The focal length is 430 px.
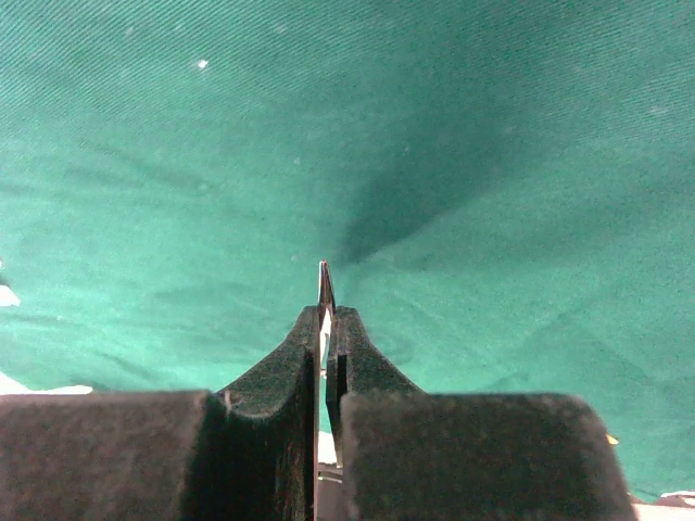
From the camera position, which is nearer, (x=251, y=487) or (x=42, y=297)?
(x=251, y=487)

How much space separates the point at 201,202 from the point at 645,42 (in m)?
0.126

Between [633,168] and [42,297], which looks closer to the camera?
[633,168]

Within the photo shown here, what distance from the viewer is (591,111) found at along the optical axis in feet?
0.294

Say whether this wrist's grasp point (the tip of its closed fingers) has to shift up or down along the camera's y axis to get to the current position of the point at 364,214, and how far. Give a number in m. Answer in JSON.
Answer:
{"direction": "up", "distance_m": 0.033}

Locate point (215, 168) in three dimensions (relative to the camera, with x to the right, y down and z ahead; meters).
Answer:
(-0.041, -0.028, 0.129)

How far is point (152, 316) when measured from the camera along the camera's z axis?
24.4cm

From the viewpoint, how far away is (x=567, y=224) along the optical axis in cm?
11.8

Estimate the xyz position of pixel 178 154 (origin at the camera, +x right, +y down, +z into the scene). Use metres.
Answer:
(-0.051, -0.032, 0.128)

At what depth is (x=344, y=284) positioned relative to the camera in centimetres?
17.1

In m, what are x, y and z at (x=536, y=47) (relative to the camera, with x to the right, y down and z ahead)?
(0.036, -0.042, 0.082)

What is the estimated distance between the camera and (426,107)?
0.320 feet

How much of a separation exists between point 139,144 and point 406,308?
0.372ft

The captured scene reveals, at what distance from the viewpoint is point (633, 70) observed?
8.1cm

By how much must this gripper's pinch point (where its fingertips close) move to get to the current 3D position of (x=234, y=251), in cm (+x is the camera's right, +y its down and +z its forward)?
(-3.9, -2.3, 1.8)

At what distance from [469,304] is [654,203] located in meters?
0.072

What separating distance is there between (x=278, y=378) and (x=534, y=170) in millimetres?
78

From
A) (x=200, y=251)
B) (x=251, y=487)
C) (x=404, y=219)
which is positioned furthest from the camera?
(x=200, y=251)

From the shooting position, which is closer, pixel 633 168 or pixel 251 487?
pixel 251 487

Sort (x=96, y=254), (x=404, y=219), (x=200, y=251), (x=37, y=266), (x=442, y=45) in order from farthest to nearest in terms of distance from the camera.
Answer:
(x=37, y=266) → (x=96, y=254) → (x=200, y=251) → (x=404, y=219) → (x=442, y=45)

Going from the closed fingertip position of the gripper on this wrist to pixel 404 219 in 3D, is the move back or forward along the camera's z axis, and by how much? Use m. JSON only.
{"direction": "back", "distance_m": 0.018}

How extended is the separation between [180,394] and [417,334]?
0.168 m

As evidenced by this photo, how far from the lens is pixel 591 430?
32mm

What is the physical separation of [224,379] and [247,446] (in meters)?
0.304

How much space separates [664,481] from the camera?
306mm

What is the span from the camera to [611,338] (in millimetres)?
162

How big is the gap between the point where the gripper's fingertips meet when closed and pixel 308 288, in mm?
33
